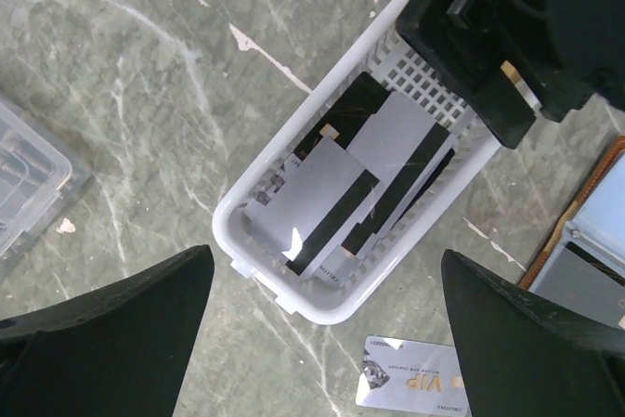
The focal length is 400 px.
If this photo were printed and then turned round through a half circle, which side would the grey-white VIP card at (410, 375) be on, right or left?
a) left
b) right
a
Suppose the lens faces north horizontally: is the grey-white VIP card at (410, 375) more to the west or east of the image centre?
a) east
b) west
a
